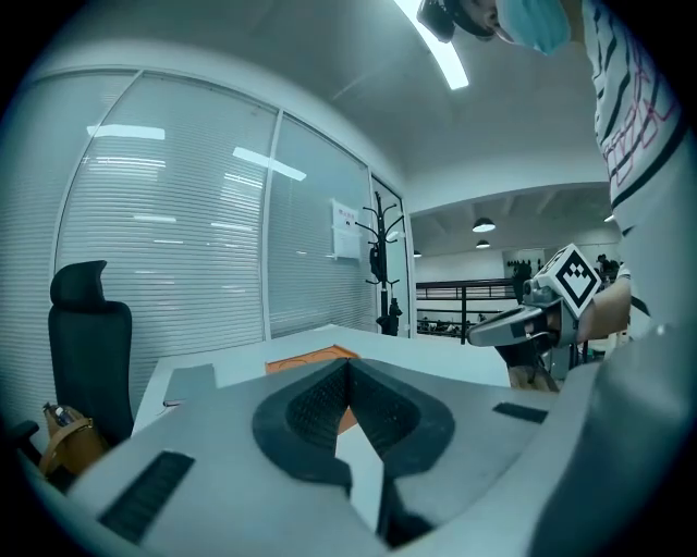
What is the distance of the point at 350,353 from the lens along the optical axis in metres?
0.496

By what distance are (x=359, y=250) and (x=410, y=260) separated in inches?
50.80

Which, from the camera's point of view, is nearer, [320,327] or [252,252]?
[252,252]

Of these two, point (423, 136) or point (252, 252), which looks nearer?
point (252, 252)

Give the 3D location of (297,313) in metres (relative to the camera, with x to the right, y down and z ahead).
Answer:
(-0.314, 0.228, 1.015)

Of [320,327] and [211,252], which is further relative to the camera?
[320,327]

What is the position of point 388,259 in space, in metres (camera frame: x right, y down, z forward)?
(0.533, -0.244, 2.073)

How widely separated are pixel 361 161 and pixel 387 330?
1.750 meters

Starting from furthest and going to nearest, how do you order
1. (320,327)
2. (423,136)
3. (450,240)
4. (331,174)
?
(450,240), (423,136), (331,174), (320,327)

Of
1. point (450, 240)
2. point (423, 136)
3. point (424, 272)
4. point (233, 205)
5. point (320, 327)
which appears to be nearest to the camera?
point (233, 205)

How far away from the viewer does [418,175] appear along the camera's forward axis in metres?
2.389

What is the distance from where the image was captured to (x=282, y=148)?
942mm

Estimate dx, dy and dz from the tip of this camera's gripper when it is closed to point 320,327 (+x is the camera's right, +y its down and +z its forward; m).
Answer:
(-0.185, 0.284, 0.968)

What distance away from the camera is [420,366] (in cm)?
50.8

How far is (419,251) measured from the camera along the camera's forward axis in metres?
4.397

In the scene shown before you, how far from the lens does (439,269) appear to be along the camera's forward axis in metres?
4.397

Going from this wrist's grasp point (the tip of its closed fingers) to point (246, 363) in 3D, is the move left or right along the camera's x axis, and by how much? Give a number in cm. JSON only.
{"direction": "left", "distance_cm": 40.5}

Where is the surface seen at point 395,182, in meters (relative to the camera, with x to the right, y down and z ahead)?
(0.753, -1.483, 2.262)

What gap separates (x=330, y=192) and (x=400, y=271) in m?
1.504

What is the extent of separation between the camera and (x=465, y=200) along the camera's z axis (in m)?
1.890

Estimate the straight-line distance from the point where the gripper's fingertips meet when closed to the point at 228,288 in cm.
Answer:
84.7

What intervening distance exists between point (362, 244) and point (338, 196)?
48.8cm

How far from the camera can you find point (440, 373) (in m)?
0.439

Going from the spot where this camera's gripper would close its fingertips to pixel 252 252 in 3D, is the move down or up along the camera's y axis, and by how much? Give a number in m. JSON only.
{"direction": "up", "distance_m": 0.191}

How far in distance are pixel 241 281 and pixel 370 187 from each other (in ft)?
5.330

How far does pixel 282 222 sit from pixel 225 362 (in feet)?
2.685

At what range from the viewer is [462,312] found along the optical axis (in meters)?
2.053
